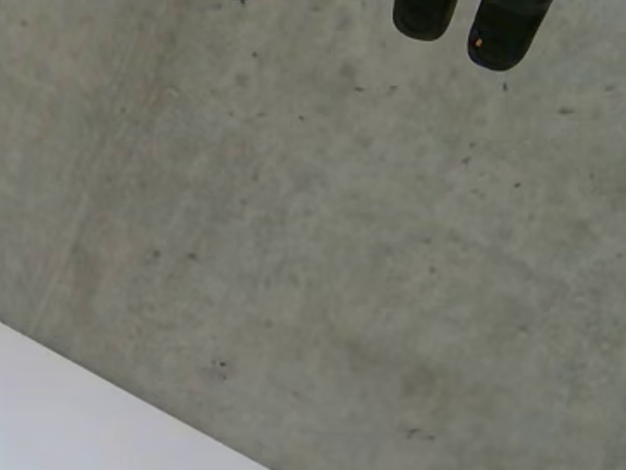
Q1. is the point at (194, 40) closer than 30 cm to the camera
Answer yes or no.
A1. no

Q2. Measure the straight-line distance from the point at (426, 59) to the point at (345, 0).
A2. 9.5 cm

Q3. From the camera, how far is the point at (67, 239)?
A3. 71.2 cm

Q4. Give the depth of the point at (369, 74) relative to the camera.
A4. 66.2 cm

